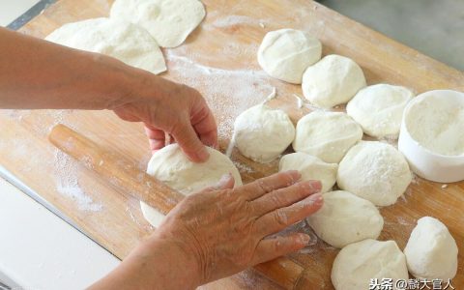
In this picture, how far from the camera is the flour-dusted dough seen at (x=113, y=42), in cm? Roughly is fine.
89 cm or so.
